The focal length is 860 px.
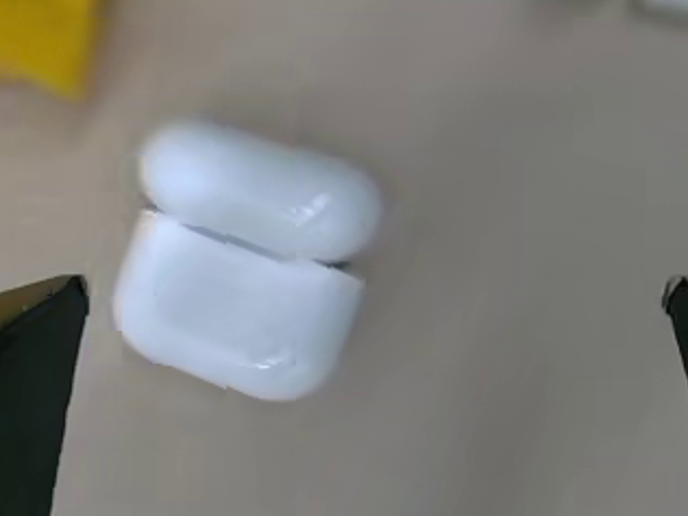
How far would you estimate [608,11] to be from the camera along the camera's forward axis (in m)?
0.177

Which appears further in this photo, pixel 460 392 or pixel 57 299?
pixel 460 392

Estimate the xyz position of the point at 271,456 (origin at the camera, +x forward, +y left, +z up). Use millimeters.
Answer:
(167, 14, -39)

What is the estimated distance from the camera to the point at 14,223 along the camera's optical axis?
0.567 feet

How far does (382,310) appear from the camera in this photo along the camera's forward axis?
17.1cm

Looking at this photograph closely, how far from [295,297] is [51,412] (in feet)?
0.235

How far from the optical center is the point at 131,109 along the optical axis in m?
0.179

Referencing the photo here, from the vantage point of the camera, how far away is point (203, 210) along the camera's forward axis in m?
0.153

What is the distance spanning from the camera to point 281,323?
156 millimetres

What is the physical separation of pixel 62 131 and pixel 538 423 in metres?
0.112

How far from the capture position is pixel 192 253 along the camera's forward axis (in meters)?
0.156

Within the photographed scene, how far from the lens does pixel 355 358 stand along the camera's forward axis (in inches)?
6.66

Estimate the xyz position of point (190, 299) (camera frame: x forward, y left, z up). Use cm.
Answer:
(15.6, 2.8, -0.8)

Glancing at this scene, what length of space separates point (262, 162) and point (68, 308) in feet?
0.203

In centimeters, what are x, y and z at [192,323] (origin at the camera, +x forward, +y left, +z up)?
(15.6, 2.8, -1.2)

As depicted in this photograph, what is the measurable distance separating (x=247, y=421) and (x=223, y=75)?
0.072 m

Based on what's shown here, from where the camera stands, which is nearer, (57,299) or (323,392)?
(57,299)

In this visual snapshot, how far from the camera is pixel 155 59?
0.592 ft

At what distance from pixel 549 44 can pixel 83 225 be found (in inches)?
4.01

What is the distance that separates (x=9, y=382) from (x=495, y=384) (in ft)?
0.354

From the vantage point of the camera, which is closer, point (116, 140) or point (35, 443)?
point (35, 443)
